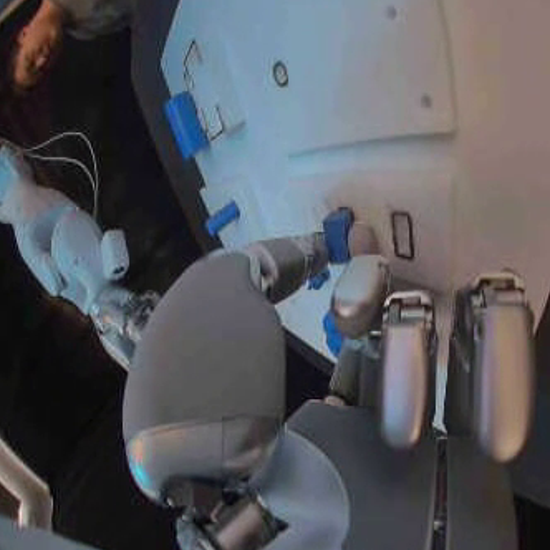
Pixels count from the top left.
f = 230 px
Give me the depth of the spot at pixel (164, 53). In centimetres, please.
Looks like 22.4cm.

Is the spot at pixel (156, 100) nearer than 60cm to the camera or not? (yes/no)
yes

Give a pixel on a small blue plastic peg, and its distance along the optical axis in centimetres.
(340, 236), 12.2cm

